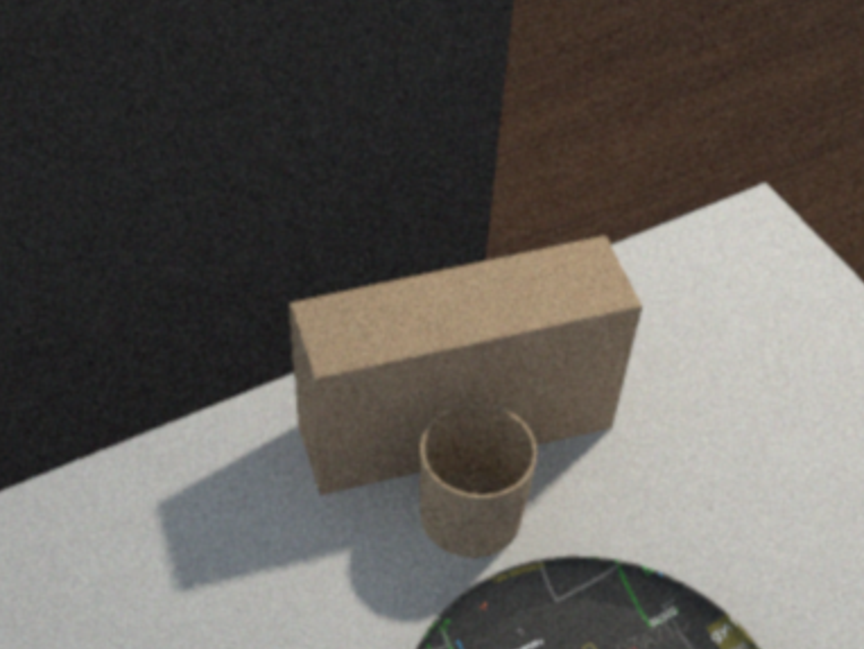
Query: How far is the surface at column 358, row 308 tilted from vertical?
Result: 90 degrees
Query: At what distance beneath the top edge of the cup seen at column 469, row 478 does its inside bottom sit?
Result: 2.7 inches
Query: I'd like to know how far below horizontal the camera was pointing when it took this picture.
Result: 50 degrees
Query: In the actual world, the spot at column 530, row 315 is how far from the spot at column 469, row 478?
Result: 5.0 inches
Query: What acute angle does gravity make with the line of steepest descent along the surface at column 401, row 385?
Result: 0 degrees
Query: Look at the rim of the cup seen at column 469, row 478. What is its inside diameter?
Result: 2.5 inches
